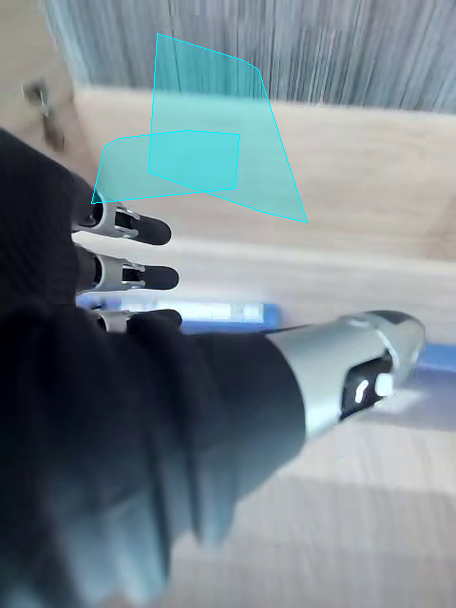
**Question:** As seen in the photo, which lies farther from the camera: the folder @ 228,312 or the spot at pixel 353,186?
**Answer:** the spot at pixel 353,186

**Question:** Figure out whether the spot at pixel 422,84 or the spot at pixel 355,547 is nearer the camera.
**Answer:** the spot at pixel 355,547

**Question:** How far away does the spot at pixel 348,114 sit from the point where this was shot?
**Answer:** about 54 centimeters

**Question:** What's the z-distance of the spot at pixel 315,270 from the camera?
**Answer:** about 29 centimeters

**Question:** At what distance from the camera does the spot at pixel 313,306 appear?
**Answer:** about 33 centimeters

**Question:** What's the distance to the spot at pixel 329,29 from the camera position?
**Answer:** about 48 centimeters

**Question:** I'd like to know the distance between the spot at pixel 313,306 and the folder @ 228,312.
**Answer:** about 10 centimeters

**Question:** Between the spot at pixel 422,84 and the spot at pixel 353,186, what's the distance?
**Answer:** about 20 centimeters

